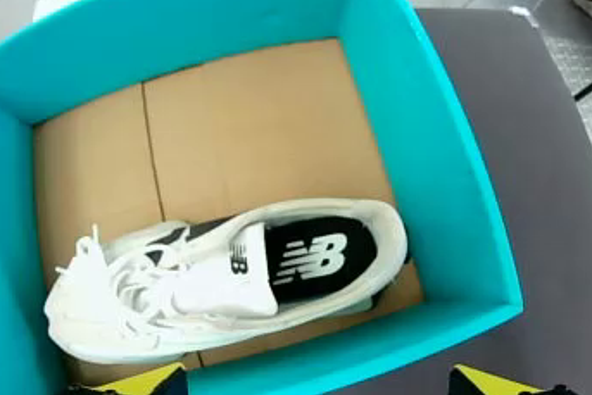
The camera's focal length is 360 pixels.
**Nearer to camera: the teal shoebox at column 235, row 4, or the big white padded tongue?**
the big white padded tongue

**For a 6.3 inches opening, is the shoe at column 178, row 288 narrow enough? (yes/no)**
yes

